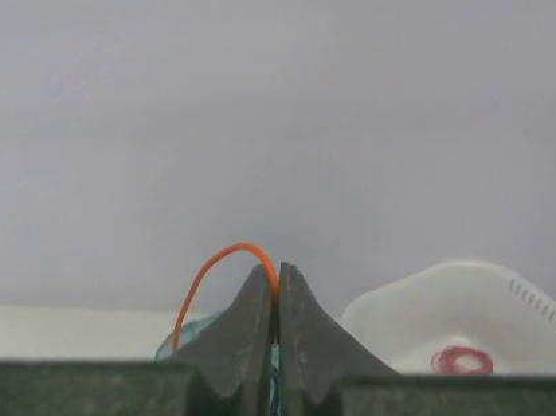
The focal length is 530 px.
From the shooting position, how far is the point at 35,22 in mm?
675

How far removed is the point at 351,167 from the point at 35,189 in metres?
0.50

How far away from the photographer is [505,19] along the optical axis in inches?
23.81

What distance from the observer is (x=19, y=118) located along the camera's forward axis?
76.4 centimetres

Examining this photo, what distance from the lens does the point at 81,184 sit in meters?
0.82

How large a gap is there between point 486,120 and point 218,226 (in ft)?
1.38

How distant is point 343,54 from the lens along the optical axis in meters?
0.65

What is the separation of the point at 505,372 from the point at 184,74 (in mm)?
637

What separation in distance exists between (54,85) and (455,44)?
53.1 cm

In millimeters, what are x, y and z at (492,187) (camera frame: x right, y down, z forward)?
(300, -29, 733)

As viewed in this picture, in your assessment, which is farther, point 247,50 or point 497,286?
point 497,286

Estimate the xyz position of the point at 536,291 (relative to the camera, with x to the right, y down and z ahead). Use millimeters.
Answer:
(362, 118, 729)

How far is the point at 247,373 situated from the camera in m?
0.07

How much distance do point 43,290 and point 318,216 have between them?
55.3 centimetres

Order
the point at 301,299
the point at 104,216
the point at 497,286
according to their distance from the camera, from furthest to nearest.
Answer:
the point at 104,216 > the point at 497,286 > the point at 301,299

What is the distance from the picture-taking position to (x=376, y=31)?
0.63 meters

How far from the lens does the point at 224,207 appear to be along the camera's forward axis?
2.660ft

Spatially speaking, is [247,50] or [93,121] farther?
[93,121]

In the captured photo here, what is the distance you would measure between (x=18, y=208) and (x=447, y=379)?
94.4 centimetres

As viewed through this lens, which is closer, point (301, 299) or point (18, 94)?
point (301, 299)

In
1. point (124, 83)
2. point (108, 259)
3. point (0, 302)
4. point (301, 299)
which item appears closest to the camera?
point (301, 299)

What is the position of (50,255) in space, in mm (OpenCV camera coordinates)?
(-403, 85, 920)

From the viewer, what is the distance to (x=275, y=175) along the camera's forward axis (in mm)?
767
